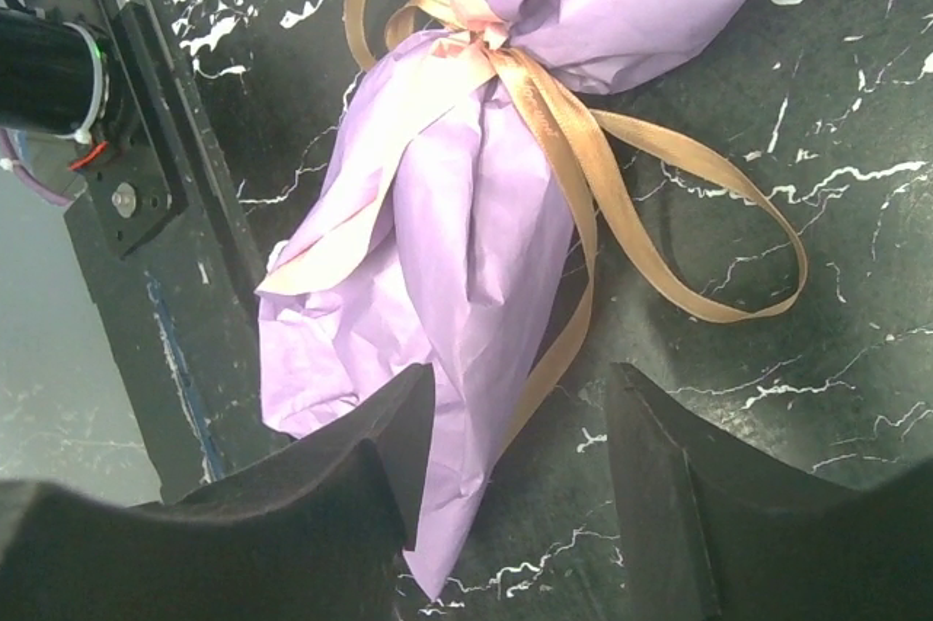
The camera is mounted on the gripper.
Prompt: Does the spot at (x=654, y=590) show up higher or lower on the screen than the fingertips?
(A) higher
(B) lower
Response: (B)

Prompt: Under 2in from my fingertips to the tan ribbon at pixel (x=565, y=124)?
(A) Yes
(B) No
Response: (B)

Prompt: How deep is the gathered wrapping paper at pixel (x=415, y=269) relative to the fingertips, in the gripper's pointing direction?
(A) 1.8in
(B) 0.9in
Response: (A)

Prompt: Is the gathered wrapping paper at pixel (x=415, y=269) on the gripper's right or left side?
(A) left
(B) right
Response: (A)

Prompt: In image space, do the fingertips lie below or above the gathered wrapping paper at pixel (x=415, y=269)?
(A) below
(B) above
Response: (A)

